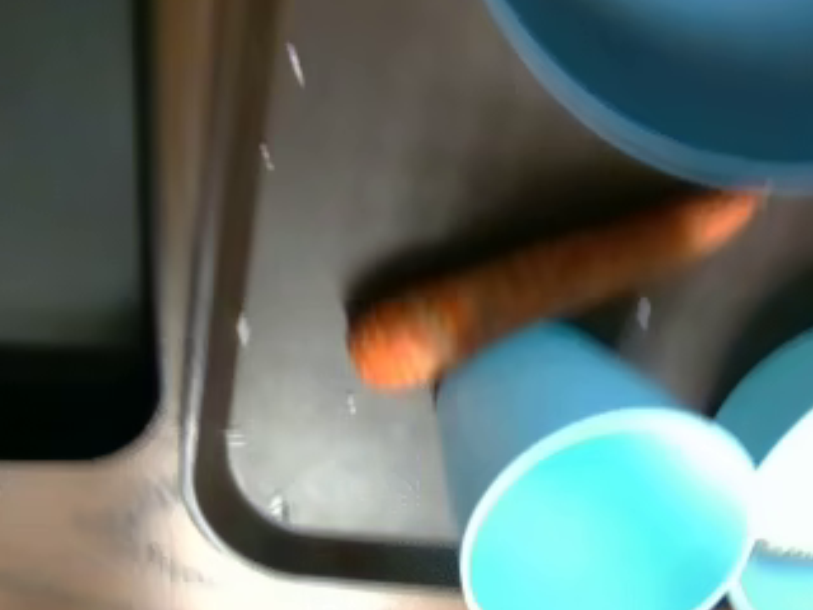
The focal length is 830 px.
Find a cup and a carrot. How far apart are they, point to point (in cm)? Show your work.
Cup: at (595, 479), depth ~ 25.5 cm
Carrot: at (423, 329), depth ~ 24.2 cm
Difference in the image plane ~ 7.1 cm
Depth difference = 25.5 - 24.2 = 1.3 cm
Total distance = sqrt(difference in the image plane**2 + depth difference**2) = sqrt(7.1**2 + 1.3**2) = 7.2 cm
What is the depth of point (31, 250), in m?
0.244
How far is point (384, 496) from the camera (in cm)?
29.9
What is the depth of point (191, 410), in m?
0.268
